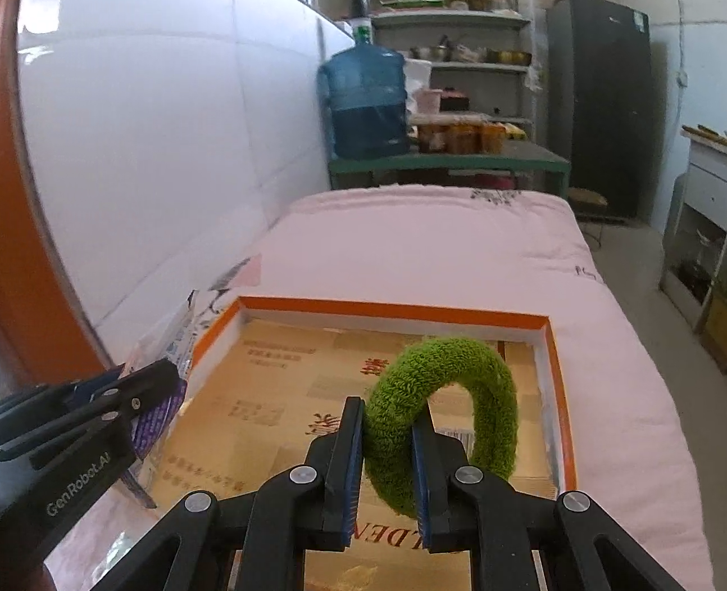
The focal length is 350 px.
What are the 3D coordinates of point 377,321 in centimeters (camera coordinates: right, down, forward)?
(1.3, 2.4, 31.1)

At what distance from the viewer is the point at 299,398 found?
0.259m

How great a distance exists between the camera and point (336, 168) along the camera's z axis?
110.6 centimetres

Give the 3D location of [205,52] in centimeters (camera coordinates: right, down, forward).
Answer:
(-25.6, -38.7, 40.8)

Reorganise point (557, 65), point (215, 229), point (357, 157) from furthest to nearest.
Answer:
point (557, 65) → point (357, 157) → point (215, 229)

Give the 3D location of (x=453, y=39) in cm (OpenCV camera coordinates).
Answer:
(54.5, -170.1, 177.7)

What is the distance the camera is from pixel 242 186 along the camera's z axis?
0.581 metres

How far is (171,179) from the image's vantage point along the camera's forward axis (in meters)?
0.391

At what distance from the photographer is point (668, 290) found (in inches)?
43.23

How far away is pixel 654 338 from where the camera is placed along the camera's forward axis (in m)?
0.941

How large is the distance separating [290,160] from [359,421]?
2.628 ft

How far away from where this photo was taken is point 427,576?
0.140 metres

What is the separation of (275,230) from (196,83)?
30.0 centimetres

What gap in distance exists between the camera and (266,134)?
0.654 metres

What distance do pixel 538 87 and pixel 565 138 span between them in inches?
14.06

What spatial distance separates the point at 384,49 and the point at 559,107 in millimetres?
1386

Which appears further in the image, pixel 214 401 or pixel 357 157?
pixel 357 157

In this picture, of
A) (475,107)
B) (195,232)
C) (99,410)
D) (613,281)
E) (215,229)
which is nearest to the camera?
(99,410)

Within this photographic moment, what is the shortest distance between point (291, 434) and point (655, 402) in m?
0.298

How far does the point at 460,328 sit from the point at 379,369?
78 millimetres

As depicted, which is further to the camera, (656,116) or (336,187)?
(656,116)

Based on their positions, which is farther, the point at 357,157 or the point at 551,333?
the point at 357,157

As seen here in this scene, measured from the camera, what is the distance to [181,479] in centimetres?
20.2
